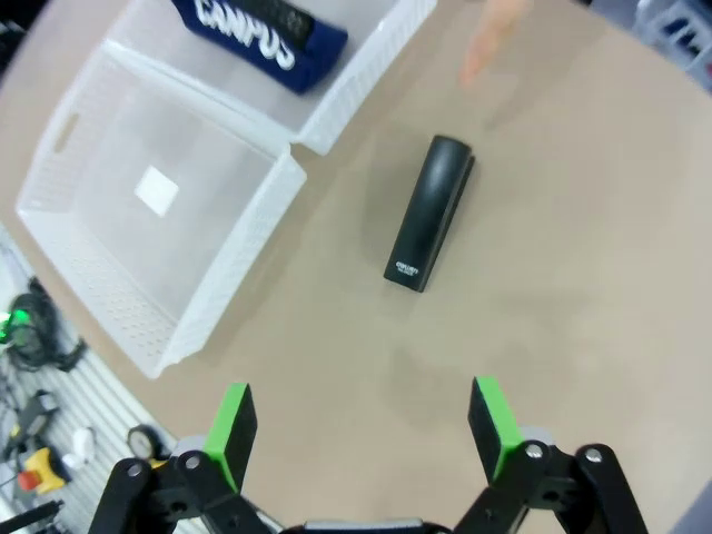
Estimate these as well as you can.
How long is it, the stapler, in centimeters? Return JSON.
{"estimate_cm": 11.0}

How far is the stapler from me, looking through this camera, in centimeters? Return JSON.
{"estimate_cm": 27.2}

